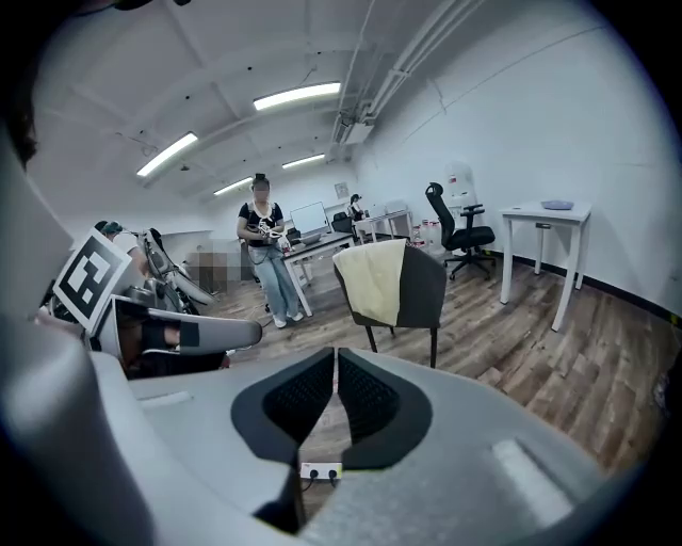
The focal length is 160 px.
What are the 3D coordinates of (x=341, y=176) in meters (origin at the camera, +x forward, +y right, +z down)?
(5.086, 0.064, -3.229)

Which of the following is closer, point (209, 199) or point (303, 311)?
point (303, 311)

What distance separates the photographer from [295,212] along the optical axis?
506.8 centimetres

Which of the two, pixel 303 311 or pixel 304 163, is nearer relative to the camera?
pixel 303 311

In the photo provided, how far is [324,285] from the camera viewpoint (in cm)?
254.6

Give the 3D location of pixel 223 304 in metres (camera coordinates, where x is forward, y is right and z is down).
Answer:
(3.148, -2.630, 0.770)

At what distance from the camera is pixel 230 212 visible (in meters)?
4.607

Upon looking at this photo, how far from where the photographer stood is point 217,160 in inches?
115.68

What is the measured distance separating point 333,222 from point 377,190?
181.4 cm

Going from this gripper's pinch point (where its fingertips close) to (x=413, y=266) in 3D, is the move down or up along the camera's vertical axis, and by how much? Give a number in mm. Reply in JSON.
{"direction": "up", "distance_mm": 66}

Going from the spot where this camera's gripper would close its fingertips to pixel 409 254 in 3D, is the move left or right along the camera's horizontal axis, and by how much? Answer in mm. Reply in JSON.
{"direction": "right", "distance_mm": 209}

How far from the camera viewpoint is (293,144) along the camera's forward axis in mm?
3682

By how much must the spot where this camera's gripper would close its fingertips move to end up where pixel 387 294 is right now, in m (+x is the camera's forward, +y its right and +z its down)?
(0.375, 0.154, 0.022)

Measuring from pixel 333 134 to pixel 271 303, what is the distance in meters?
3.824

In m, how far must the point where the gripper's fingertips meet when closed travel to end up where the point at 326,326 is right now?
1.477

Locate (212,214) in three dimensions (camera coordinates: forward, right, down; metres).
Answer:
(4.477, -4.301, -1.882)

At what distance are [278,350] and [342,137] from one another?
4410 millimetres

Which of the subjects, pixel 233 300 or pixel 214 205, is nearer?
pixel 233 300

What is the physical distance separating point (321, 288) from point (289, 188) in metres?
4.039

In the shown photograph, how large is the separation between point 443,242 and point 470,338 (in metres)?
1.124

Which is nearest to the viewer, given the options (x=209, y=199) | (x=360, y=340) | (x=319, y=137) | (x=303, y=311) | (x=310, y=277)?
(x=360, y=340)

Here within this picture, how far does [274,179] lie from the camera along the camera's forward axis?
182.58 inches

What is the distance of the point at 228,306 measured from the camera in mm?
2915

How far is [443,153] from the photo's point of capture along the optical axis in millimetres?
1803

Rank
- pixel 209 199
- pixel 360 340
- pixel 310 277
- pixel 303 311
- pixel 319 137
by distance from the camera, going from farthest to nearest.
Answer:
pixel 209 199
pixel 319 137
pixel 310 277
pixel 303 311
pixel 360 340

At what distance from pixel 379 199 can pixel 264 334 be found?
430.3 centimetres

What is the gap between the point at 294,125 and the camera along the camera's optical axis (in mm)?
2890
